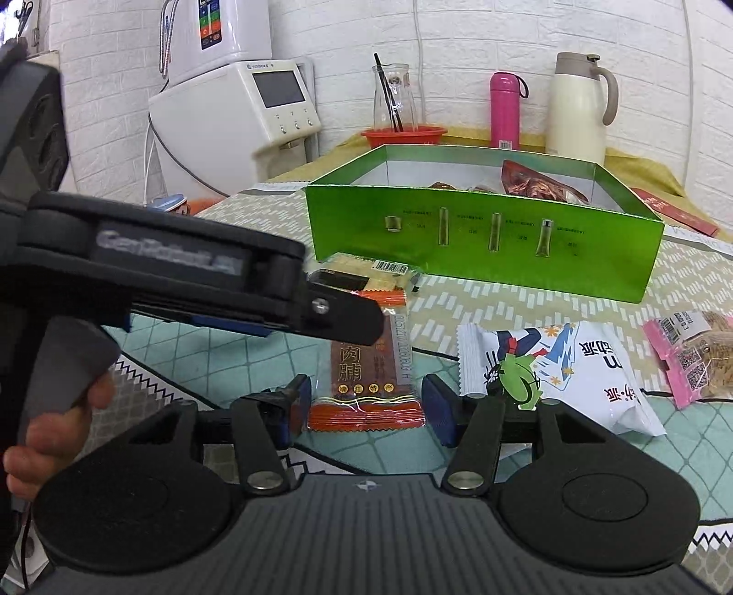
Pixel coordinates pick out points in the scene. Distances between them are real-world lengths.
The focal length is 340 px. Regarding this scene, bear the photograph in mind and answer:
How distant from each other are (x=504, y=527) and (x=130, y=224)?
0.308 ft

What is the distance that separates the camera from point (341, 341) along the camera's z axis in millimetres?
116

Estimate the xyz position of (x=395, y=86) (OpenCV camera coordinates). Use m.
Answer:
(0.055, -0.429, 0.597)

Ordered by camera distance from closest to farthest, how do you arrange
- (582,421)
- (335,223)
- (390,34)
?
(582,421) < (335,223) < (390,34)

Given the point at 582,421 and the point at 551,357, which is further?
the point at 551,357

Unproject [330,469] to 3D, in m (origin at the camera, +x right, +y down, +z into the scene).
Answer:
(-0.016, 0.074, 0.133)

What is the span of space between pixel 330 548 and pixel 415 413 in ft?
0.375

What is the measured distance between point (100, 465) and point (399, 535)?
60 mm

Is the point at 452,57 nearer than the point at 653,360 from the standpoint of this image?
No

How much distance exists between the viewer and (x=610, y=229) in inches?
7.26

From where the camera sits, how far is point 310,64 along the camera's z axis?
736mm

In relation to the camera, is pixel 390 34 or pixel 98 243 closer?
pixel 98 243

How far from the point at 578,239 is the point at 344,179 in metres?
0.217

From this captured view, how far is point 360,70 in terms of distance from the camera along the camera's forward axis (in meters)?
0.710

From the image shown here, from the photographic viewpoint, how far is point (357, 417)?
5.89 inches

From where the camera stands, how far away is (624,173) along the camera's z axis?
55.0cm

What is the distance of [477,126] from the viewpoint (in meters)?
0.682

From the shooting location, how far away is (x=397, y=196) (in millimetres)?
232

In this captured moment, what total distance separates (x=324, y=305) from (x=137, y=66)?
3.787 feet

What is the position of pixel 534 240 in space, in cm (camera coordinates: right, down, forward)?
(11.4, -3.9, 21.2)

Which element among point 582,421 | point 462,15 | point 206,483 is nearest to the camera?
point 206,483

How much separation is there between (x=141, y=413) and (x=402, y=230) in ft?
0.701

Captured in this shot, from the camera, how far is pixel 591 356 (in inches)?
5.40
